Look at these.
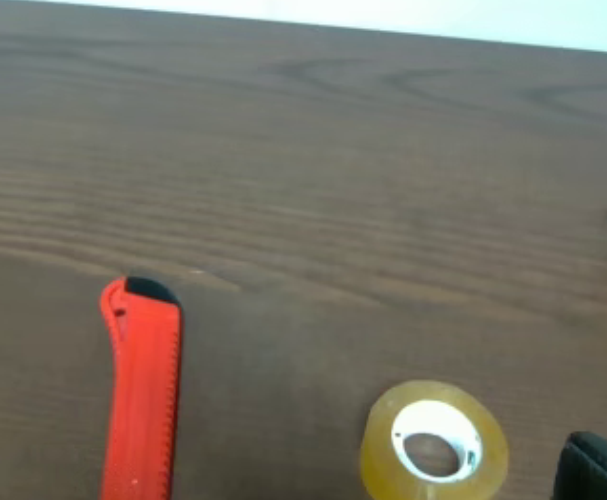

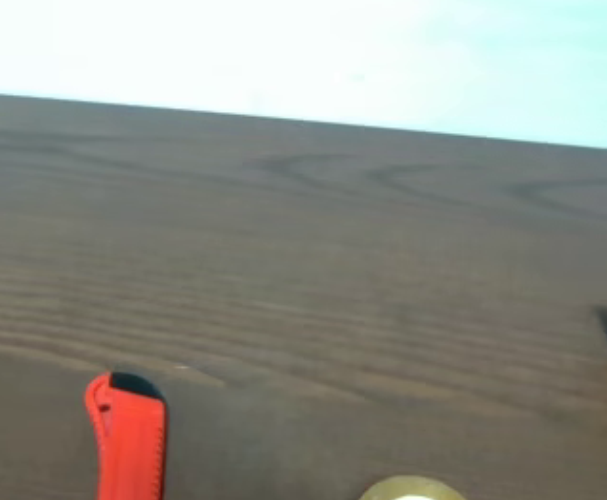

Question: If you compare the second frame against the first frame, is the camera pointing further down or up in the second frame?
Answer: Up

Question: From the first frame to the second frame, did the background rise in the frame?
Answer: No

